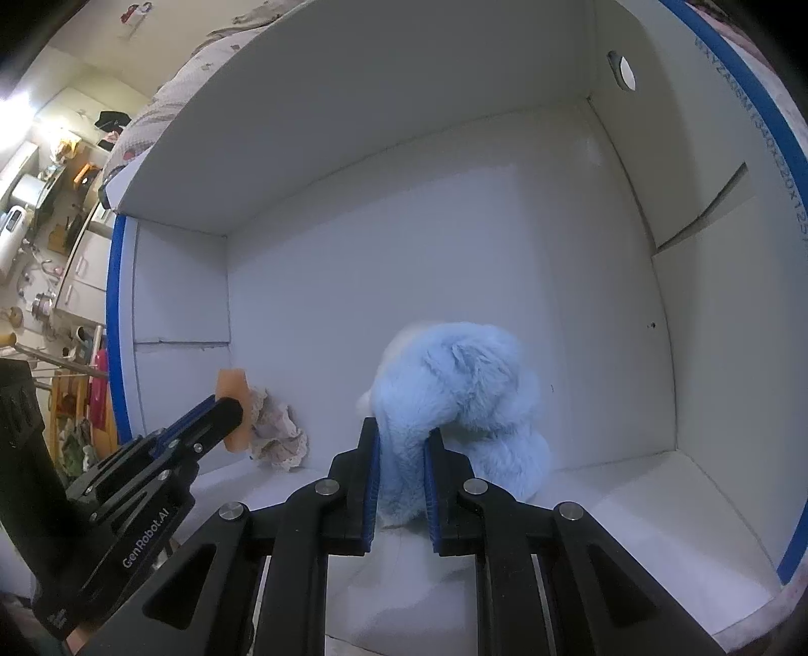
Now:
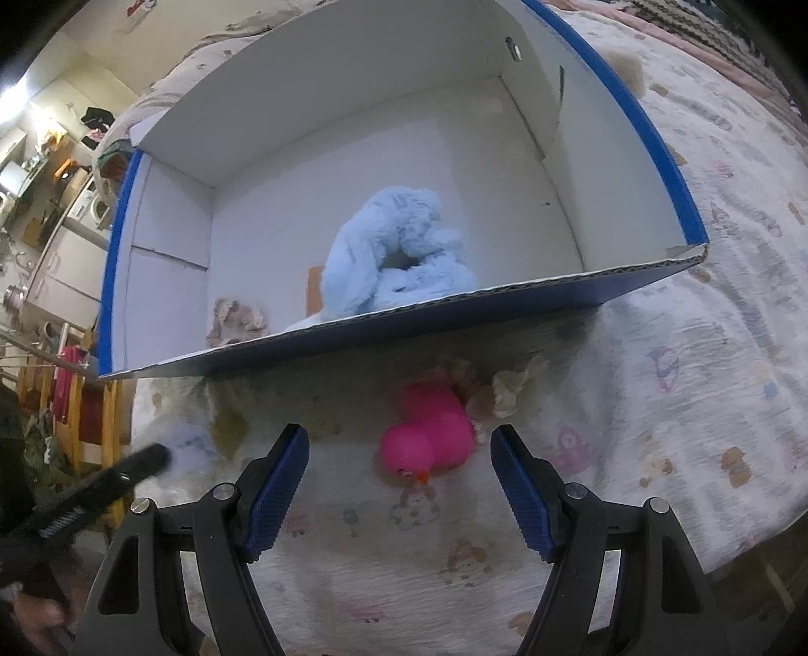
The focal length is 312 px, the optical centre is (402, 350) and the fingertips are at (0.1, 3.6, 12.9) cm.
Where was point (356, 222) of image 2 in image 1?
[403, 393]
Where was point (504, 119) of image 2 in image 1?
[605, 177]
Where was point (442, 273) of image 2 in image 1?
[513, 469]
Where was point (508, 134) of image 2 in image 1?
[611, 203]
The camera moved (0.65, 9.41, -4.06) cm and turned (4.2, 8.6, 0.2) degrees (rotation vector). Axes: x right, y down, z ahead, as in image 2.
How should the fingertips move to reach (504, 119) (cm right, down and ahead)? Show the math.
Same point in image 1: (605, 177)
Lens distortion: too large to triangulate
Estimated depth ≈ 18.2 cm
Right of the camera ≈ 7.9 cm
Down from the camera ≈ -17.8 cm
Offset = (right, down, depth) − fingertips = (7.9, -17.8, 18.2) − (0.1, 3.6, 12.9) = (7.8, -21.4, 5.3) cm
Would closing now pinch that exact spot? no
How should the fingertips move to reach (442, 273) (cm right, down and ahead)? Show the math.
Same point in image 1: (513, 469)
Lens distortion: large, but it mostly cancels out here
Without the rotation = (513, 469) rotated by (-4.2, -8.6, -0.2) degrees = (466, 490)
Disparity in y = 490 − 273 = 217 px
Pixels from centre = 490 − 350 = 140 px
Depth = (focal length × move down − pixels from centre × move ahead) ÷ disparity = (312 × 9.41 − 140 × (-4.06)) ÷ 217 = (2935.92 − (-568.4)) ÷ 217 = 3504.32 ÷ 217 = 16.1 cm
Right of the camera ≈ 2.2 cm
Down from the camera ≈ -4.1 cm
Offset = (right, down, depth) − fingertips = (2.2, -4.1, 16.1) − (0.1, 3.6, 12.9) = (2.1, -7.7, 3.2) cm
Would closing now pinch that exact spot? no
